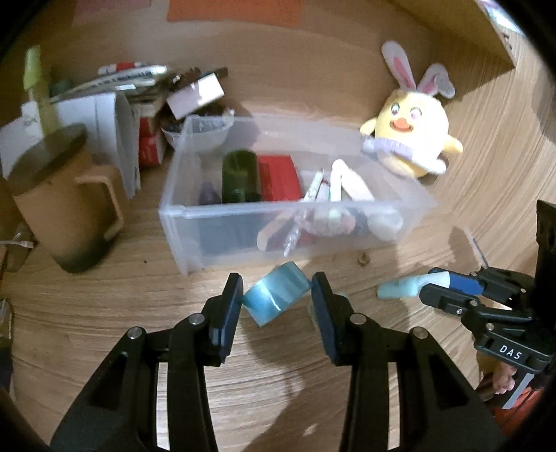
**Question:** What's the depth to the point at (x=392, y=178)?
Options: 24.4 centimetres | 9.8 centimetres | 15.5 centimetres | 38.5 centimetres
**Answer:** 24.4 centimetres

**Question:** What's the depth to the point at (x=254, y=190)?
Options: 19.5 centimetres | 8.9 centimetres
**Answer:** 19.5 centimetres

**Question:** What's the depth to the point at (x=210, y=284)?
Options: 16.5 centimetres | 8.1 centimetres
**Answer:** 16.5 centimetres

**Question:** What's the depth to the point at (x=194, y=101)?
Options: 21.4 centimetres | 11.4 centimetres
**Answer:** 21.4 centimetres

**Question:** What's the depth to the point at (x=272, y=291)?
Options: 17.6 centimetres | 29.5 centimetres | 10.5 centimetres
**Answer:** 10.5 centimetres

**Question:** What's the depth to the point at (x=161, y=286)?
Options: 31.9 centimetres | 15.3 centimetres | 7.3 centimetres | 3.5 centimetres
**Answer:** 15.3 centimetres

